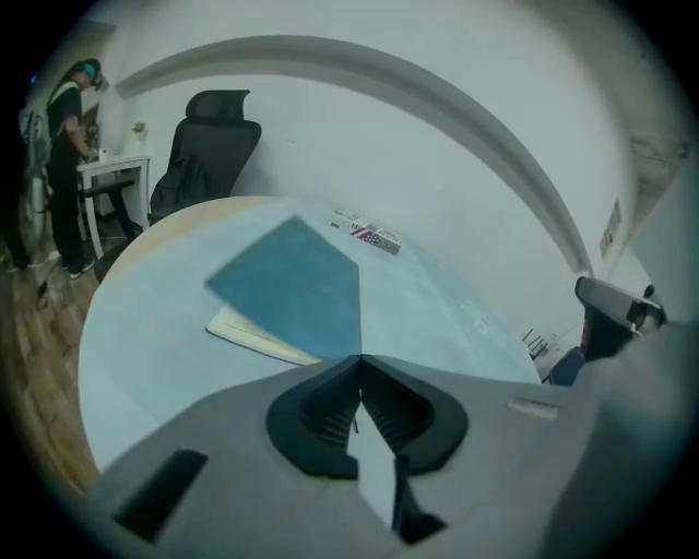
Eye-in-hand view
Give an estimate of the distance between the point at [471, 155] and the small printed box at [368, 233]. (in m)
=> roughly 0.78 metres
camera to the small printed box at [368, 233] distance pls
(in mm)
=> roughly 488 millimetres
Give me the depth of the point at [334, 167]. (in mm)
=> roughly 732 millimetres
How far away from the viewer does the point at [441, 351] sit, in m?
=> roughly 0.23 metres
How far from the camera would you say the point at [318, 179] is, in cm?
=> roughly 77 centimetres
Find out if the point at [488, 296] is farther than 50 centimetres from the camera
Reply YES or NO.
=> YES
